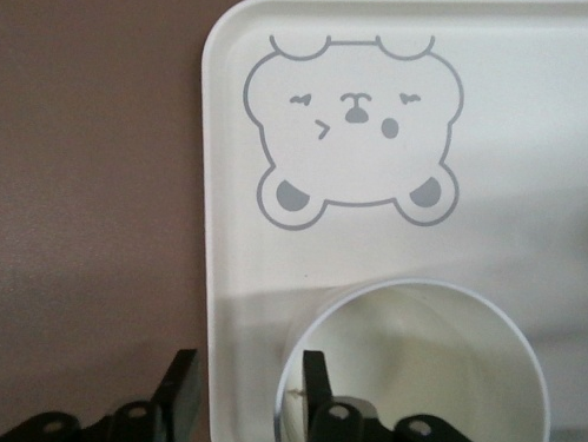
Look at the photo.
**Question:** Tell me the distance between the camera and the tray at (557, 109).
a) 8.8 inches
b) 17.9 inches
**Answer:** a

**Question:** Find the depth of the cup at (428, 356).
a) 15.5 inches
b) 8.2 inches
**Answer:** b

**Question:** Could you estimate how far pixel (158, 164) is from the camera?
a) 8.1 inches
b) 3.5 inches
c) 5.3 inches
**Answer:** a

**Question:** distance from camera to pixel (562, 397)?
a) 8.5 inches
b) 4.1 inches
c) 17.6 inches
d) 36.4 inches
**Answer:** a

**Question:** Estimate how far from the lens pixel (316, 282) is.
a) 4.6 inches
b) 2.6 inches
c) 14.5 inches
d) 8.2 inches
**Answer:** d

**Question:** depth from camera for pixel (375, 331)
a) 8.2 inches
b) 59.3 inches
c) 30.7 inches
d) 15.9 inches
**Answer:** a

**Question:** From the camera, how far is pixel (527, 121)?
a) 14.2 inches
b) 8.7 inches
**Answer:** b

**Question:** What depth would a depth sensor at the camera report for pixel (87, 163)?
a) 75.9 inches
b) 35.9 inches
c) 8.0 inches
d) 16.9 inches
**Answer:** c

